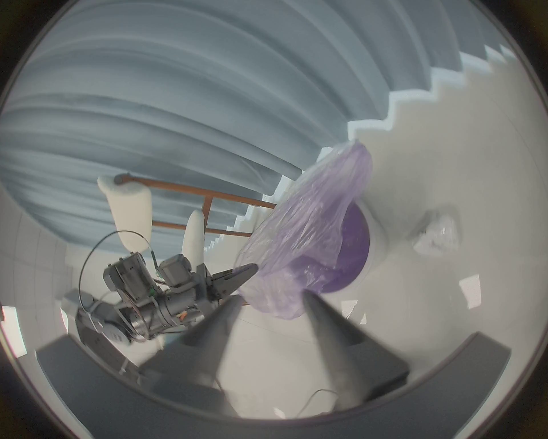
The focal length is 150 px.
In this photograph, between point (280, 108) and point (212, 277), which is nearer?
point (212, 277)

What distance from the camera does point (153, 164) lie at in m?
0.508

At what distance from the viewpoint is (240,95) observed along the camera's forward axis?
13.54 inches

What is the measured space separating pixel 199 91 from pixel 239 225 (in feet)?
3.138

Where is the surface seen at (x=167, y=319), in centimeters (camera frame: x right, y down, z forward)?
(-15.0, 14.1, 15.6)

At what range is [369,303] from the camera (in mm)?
362

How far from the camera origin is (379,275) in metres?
0.361

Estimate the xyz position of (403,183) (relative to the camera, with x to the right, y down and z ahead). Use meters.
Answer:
(0.381, -0.106, 0.335)

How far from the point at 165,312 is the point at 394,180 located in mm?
608

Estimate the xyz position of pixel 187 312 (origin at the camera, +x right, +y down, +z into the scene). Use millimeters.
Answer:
(-120, 130, 168)

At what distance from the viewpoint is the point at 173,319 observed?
159mm

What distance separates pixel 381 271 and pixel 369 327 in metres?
0.184

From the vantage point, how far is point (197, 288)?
0.170 metres

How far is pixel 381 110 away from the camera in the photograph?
32.7 cm

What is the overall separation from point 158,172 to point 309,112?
0.671m

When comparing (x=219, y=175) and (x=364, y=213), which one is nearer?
(x=364, y=213)

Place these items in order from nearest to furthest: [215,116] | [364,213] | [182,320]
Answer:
[182,320] < [364,213] < [215,116]

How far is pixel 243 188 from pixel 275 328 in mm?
761

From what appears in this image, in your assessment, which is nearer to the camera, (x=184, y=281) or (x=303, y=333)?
(x=184, y=281)

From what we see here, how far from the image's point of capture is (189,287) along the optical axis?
6.80 inches

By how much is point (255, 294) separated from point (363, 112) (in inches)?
23.93

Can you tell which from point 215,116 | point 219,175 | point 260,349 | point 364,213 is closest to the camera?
point 364,213

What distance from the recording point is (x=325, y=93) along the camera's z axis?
35.2 centimetres
